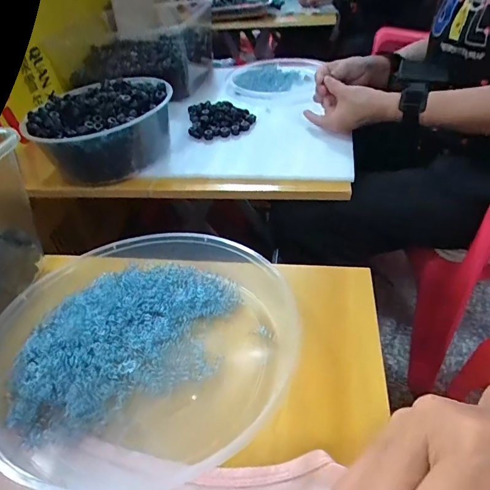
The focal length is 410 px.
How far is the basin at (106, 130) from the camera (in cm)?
67.6
